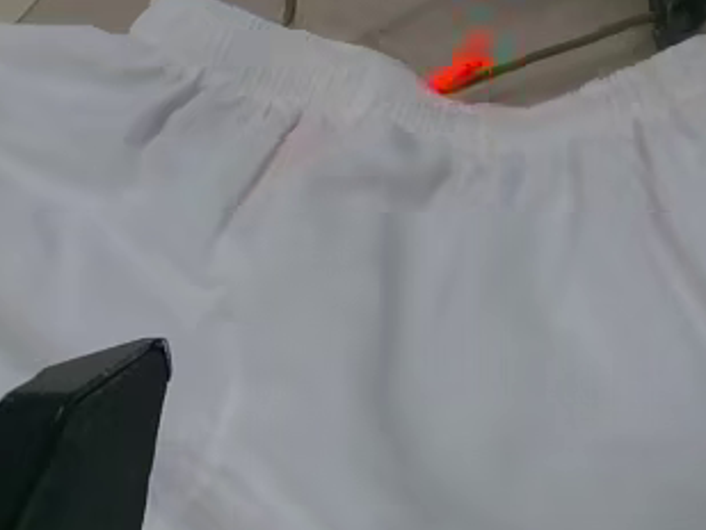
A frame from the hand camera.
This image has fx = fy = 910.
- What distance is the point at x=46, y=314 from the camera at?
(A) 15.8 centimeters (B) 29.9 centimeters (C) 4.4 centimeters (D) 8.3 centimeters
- B
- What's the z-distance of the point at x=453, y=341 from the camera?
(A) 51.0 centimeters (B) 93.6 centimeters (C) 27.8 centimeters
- C
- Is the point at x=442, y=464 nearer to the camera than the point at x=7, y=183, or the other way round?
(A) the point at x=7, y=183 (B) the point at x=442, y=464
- B
